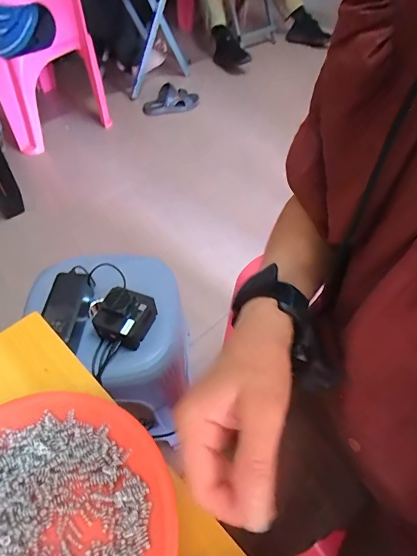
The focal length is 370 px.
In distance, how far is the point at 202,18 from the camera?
206.3 cm

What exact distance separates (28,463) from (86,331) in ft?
1.062

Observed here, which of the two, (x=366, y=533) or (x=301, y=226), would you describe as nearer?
(x=301, y=226)

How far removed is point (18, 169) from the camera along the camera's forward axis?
1292 millimetres

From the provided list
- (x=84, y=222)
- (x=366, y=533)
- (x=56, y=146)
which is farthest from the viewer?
(x=84, y=222)

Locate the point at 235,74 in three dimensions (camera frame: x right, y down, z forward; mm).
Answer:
(140, -1047, 1907)

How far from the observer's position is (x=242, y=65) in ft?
6.175

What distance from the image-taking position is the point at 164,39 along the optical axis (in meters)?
1.750

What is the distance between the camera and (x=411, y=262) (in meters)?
0.240

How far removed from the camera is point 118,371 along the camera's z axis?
1.836ft

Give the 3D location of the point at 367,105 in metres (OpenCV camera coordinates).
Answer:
(0.107, -0.116, 0.250)

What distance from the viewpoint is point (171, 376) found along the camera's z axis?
0.616 m

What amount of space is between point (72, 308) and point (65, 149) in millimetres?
1093

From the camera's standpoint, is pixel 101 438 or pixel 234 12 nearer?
pixel 101 438

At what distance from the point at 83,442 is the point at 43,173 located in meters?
1.311

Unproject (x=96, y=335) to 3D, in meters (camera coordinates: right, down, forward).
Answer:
(-0.179, 0.093, 0.594)

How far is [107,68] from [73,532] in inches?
75.82

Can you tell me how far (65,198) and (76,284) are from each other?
0.997 metres

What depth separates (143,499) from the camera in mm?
268

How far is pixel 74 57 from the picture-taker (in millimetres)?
1357

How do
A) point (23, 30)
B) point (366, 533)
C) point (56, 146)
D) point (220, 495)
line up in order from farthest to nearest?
point (56, 146) → point (23, 30) → point (366, 533) → point (220, 495)

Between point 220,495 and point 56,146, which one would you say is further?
point 56,146

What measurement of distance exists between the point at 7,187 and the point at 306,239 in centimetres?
131.7
